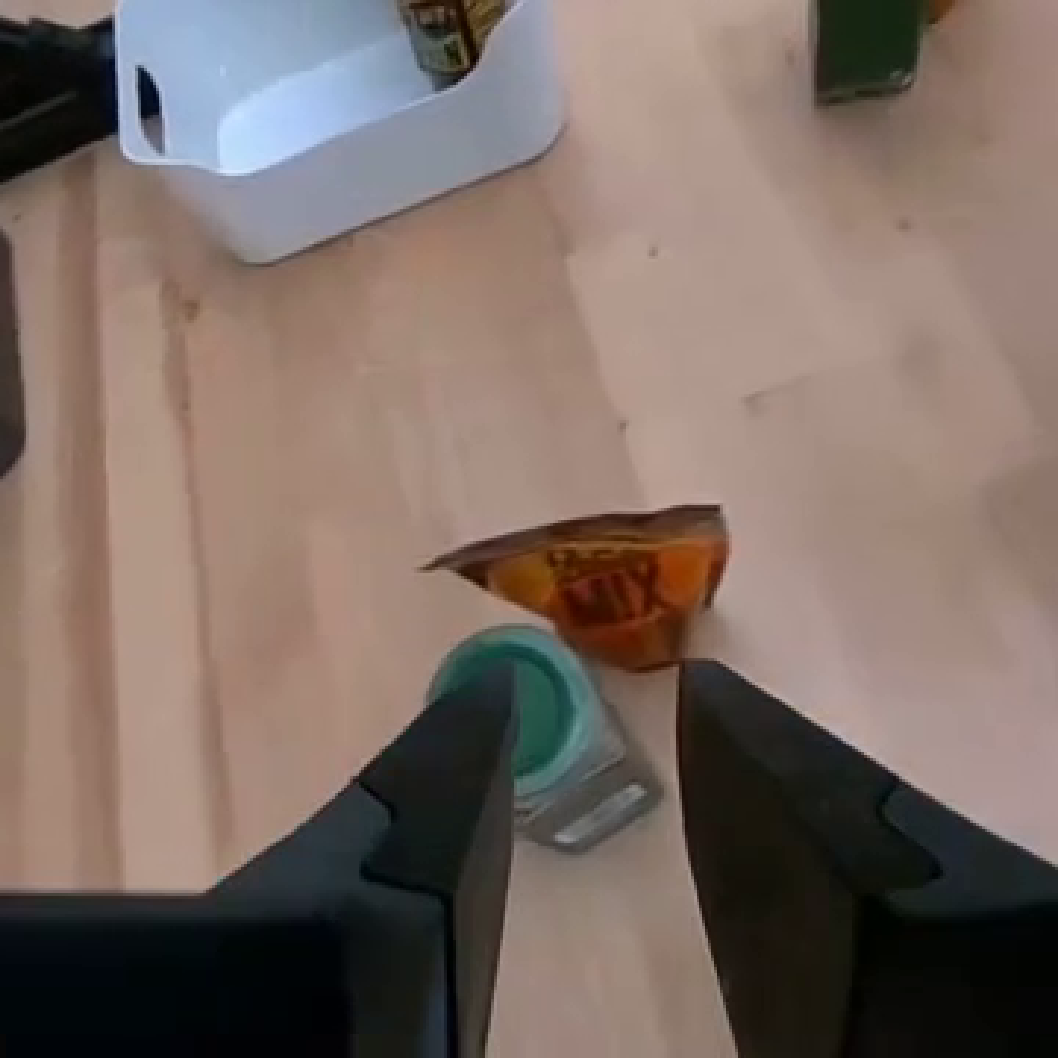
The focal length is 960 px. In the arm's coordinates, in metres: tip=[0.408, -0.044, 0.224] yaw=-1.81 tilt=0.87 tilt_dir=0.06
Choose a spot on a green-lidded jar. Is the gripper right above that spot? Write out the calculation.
Green-lidded jar: pixel (589, 789)
Where the gripper would land: (767, 890)
Offset right in the image ~ -0.037 m
Offset up in the image ~ 0.019 m
Image right, in the arm's axes = (cos(yaw), sin(yaw)) = (cos(-1.81), sin(-1.81)) = (-0.237, -0.972)
Image up, in the arm's axes = (-sin(yaw), cos(yaw)) = (0.972, -0.237)
Move = offset right * image right + offset up * image up = -0.037 * (-0.237, -0.972) + 0.019 * (0.972, -0.237) = (0.027, 0.031) m
New position = tip + move = (0.408, -0.044) + (0.027, 0.031) = (0.435, -0.013) m
Distance to move = sqrt(0.027**2 + 0.031**2) = 0.041 m
Lined up (within 0.02 m)? 0.041 >= 0.02, so no
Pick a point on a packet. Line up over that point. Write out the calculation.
Packet: pixel (612, 574)
Where the gripper would land: (767, 890)
Offset right in the image ~ -0.032 m
Offset up in the image ~ 0.087 m
Image right, in the arm's axes = (cos(yaw), sin(yaw)) = (cos(-1.81), sin(-1.81)) = (-0.237, -0.972)
Image up, in the arm's axes = (-sin(yaw), cos(yaw)) = (0.972, -0.237)
Move = offset right * image right + offset up * image up = -0.032 * (-0.237, -0.972) + 0.087 * (0.972, -0.237) = (0.092, 0.010) m
New position = tip + move = (0.408, -0.044) + (0.092, 0.010) = (0.500, -0.034) m
Distance to move = sqrt(0.092**2 + 0.010**2) = 0.093 m
Lined up before moving (within 0.02 m)? 0.093 >= 0.02, so no
